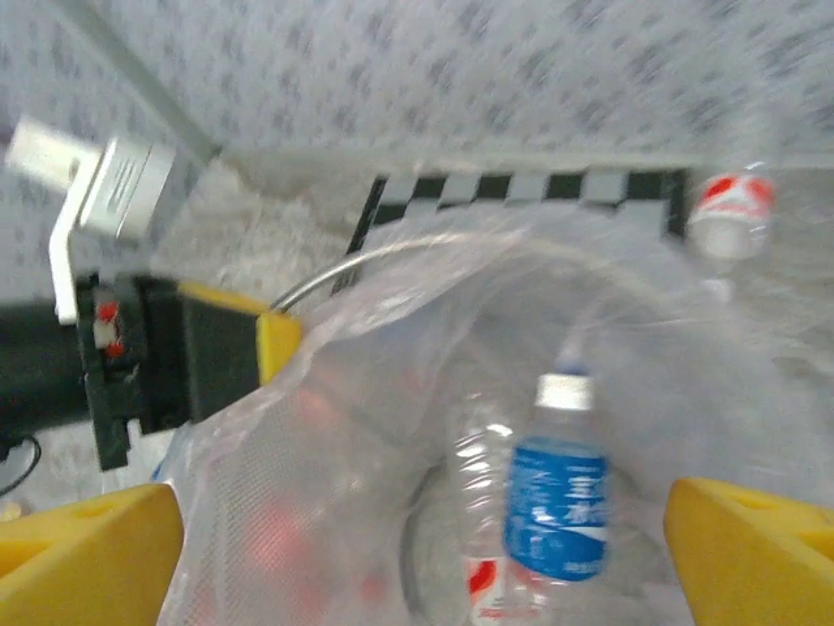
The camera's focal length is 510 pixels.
What are the components, in mm, of the vector that starts at the fingertips and ends at the blue label? Use camera axes x right, y down, z forward. (77, 71, 194)
